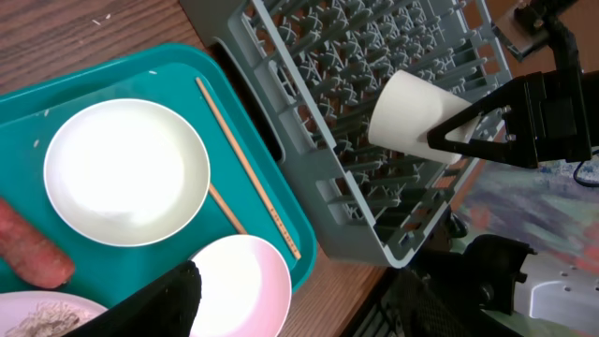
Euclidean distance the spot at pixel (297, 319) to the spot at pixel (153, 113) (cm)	28.5
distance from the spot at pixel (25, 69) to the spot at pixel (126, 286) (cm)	20.5
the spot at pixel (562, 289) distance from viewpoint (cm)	31.4
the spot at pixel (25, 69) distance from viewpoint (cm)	25.3
